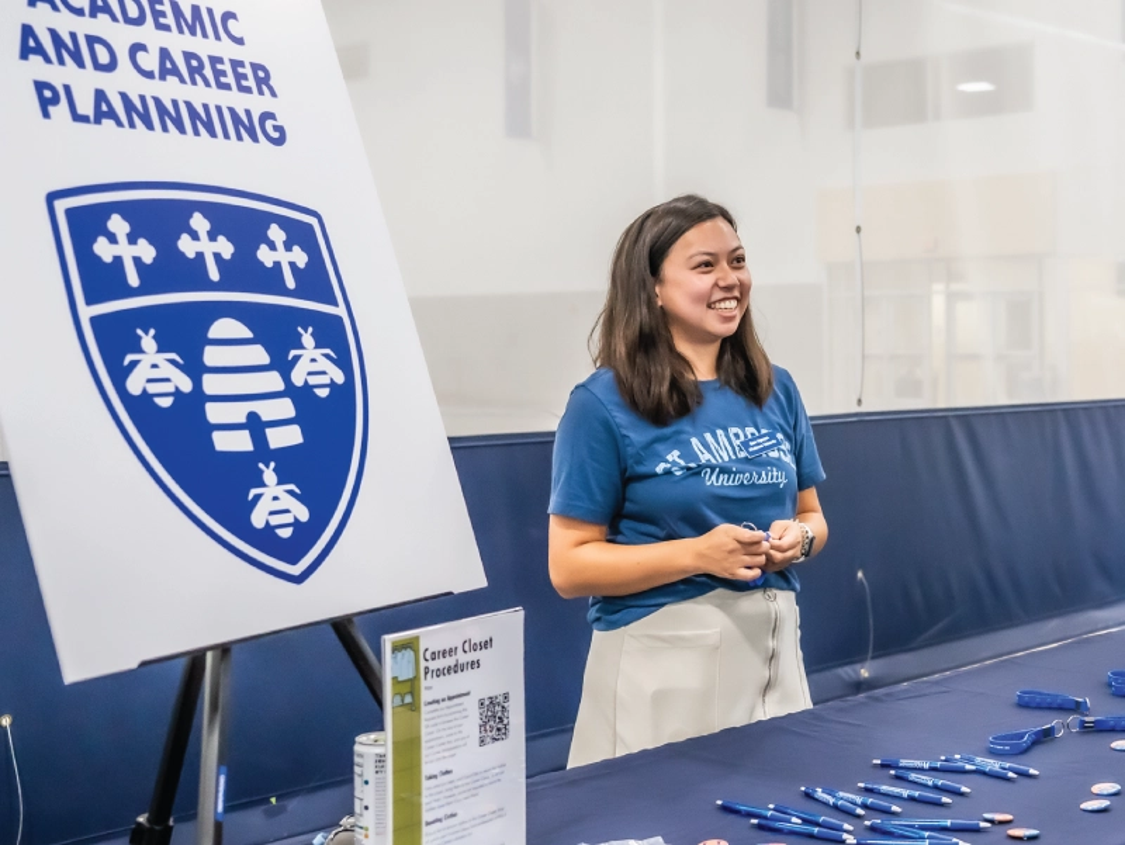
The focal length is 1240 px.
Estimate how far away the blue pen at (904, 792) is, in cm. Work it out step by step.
Opposite edges: (857, 785), (952, 802)
Real size across the line of sight ≈ 9.8 cm
Apparent size = sqrt((952 - 857)^2 + (802 - 785)^2) = 97 px
Distance from the camera = focal length * real size / apparent size = 1240 * 9.8 / 97 = 125.3 cm
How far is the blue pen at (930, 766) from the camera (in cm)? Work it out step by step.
Opposite edges: (872, 763), (976, 768)
Real size across the line of sight ≈ 11.4 cm
Apparent size = sqrt((976 - 872)^2 + (768 - 763)^2) = 104 px
Distance from the camera = focal length * real size / apparent size = 1240 * 11.4 / 104 = 135.9 cm
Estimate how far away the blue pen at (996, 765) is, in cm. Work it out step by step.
Opposite edges: (952, 754), (1039, 774)
Real size across the line of sight ≈ 9.8 cm
Apparent size = sqrt((1039 - 952)^2 + (774 - 754)^2) = 89 px
Distance from the camera = focal length * real size / apparent size = 1240 * 9.8 / 89 = 136.5 cm
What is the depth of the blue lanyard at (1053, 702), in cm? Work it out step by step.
Opposite edges: (1016, 697), (1089, 703)
Real size across the line of sight ≈ 9.7 cm
Apparent size = sqrt((1089 - 1016)^2 + (703 - 697)^2) = 73 px
Distance from the camera = focal length * real size / apparent size = 1240 * 9.7 / 73 = 164.8 cm
